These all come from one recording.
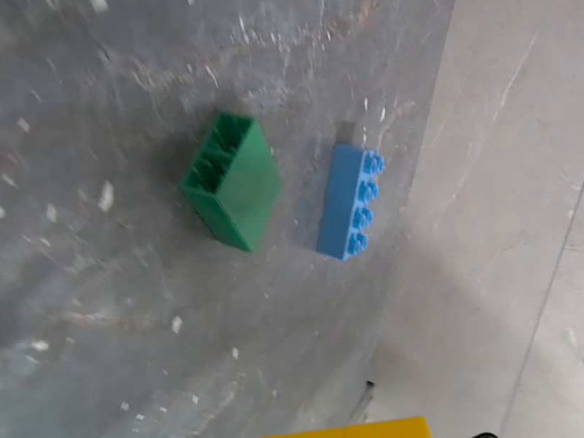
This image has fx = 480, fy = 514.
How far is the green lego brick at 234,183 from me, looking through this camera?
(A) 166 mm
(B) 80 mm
A
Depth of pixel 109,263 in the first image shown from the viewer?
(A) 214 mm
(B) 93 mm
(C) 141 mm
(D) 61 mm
C
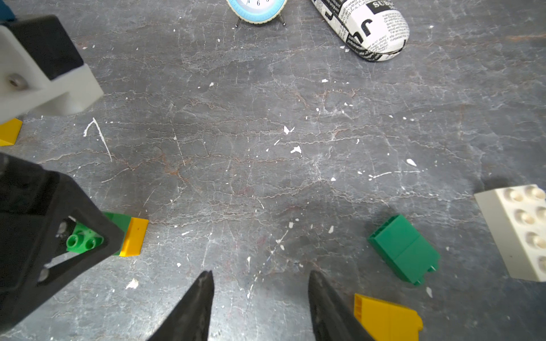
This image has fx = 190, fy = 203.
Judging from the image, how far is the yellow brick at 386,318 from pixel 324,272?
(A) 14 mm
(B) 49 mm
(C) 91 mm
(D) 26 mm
B
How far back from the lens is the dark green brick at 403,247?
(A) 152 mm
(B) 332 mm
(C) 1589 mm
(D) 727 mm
A
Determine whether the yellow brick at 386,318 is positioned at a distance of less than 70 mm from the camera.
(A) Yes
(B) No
B
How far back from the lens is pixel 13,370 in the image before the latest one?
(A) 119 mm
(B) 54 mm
A
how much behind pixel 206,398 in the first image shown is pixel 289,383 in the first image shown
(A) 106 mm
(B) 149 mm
A
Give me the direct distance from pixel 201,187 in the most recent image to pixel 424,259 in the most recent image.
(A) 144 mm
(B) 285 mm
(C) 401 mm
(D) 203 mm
D
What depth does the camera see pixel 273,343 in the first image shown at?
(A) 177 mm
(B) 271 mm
B
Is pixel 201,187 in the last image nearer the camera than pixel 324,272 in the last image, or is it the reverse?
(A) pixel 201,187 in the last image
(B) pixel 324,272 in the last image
B
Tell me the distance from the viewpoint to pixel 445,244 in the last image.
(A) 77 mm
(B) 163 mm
B
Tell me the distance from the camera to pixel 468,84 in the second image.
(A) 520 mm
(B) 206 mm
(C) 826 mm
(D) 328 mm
B
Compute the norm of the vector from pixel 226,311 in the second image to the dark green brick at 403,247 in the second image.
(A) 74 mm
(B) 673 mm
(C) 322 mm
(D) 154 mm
D
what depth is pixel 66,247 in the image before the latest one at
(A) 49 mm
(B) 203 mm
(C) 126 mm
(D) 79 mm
C
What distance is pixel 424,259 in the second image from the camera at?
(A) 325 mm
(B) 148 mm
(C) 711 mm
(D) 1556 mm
B
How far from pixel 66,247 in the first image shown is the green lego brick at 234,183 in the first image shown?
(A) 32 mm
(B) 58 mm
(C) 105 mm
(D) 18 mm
B
